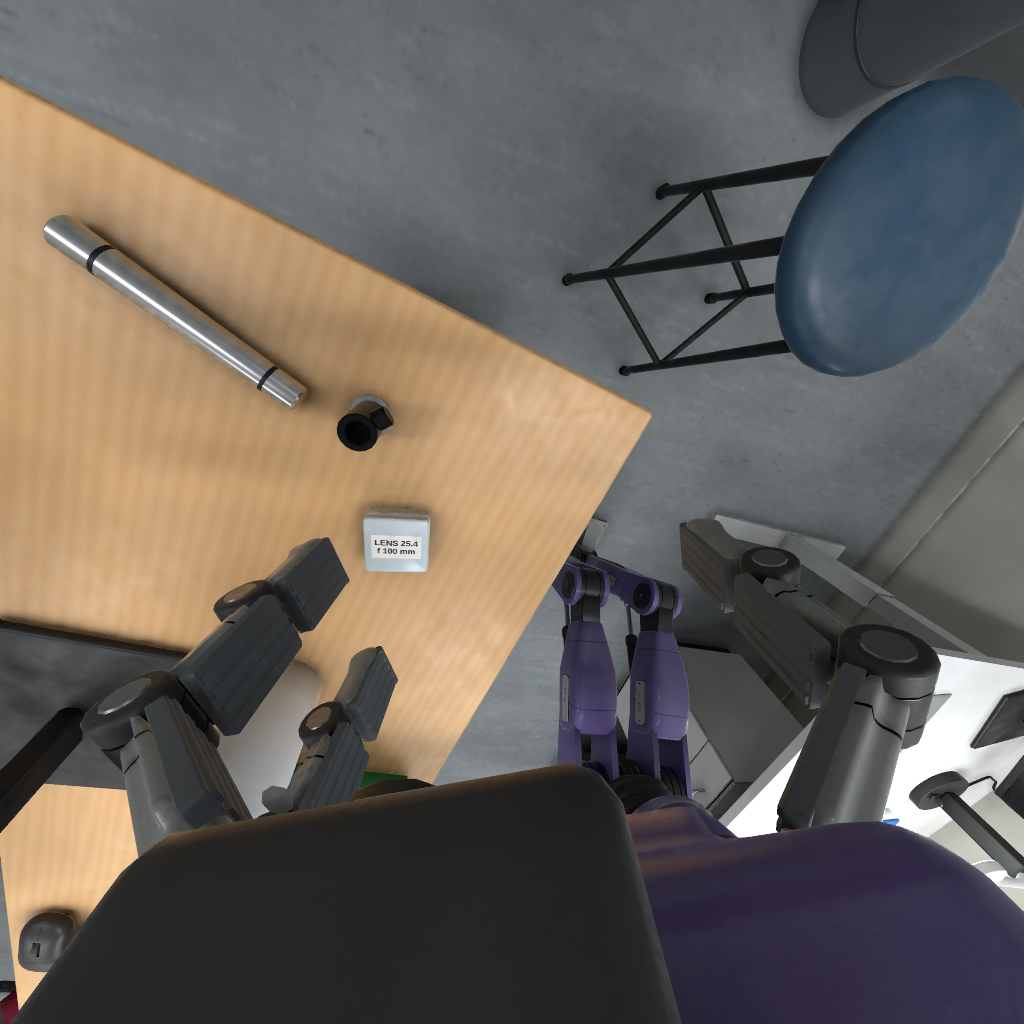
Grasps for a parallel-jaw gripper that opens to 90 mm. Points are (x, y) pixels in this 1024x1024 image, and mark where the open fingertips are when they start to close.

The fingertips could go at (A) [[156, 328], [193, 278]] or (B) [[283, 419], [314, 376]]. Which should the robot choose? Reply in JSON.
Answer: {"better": "A", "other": "off_balance"}

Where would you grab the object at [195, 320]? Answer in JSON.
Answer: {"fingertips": [[185, 349], [216, 297]]}

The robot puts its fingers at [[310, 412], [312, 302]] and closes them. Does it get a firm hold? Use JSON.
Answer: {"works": false, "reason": "misses"}

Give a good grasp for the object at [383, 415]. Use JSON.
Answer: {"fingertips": [[361, 385], [383, 451]]}

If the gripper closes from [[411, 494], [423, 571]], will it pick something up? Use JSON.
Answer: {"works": true}

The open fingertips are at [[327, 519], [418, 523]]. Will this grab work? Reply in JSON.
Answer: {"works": false, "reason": "finger_hits_object"}

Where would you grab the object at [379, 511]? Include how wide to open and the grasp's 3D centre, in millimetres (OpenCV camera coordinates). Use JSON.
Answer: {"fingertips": [[354, 534], [442, 536]], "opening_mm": 73, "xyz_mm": [-98, 20, 329]}

